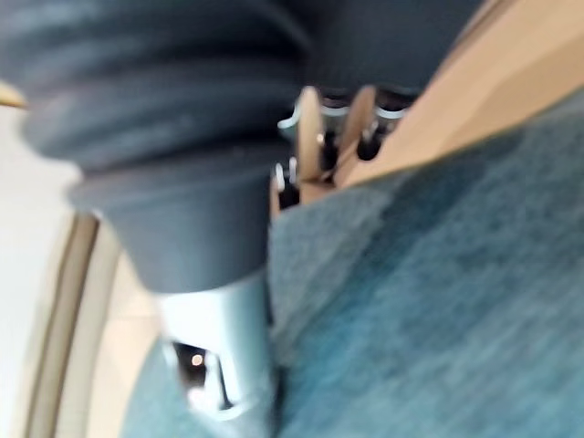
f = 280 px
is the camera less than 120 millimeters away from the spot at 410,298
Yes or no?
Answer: yes
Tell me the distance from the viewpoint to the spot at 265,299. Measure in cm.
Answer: Roughly 8.1 centimeters from the viewpoint.
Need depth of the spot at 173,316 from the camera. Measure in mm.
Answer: 67 millimeters, roughly.
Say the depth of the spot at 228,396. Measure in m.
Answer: I'd estimate 0.079 meters.
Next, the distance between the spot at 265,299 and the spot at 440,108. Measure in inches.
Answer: About 7.3 inches apart.
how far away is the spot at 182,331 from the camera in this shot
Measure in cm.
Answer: Around 6.9 centimeters.
